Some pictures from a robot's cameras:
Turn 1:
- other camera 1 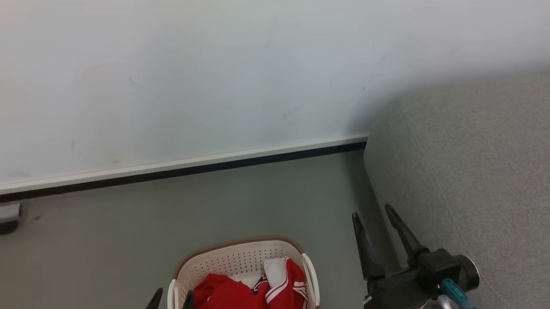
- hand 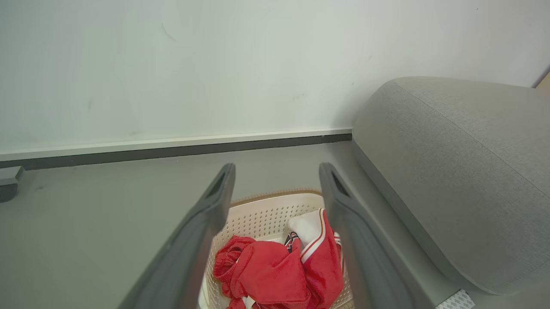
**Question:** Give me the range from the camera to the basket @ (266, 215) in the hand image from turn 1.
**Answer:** 475 millimetres.

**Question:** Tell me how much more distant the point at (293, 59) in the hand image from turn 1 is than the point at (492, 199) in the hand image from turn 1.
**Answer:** 202 millimetres.

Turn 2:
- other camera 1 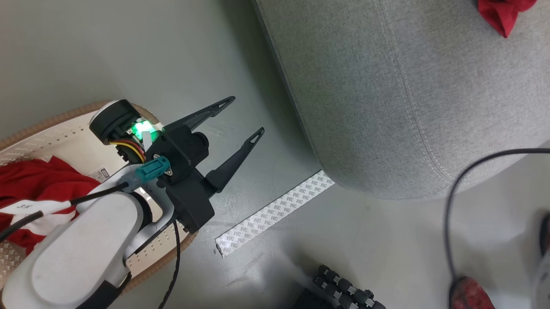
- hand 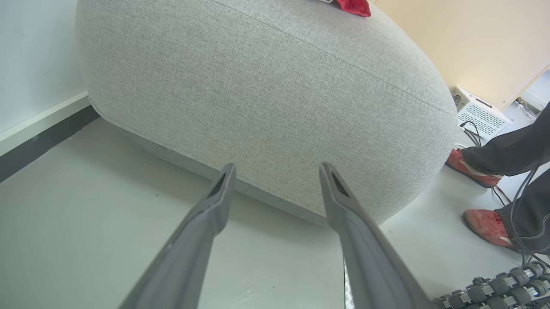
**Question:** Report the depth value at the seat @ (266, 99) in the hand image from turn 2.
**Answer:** 241 millimetres.

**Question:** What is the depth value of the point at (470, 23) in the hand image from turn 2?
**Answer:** 1053 millimetres.

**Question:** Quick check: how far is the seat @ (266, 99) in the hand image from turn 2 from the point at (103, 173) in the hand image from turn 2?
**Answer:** 324 millimetres.

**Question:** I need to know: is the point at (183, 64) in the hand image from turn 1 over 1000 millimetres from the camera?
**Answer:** No.

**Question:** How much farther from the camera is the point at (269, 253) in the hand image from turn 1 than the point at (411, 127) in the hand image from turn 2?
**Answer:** 171 millimetres.

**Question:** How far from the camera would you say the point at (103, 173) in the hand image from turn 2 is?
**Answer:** 356 millimetres.

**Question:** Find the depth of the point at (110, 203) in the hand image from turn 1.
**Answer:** 512 millimetres.

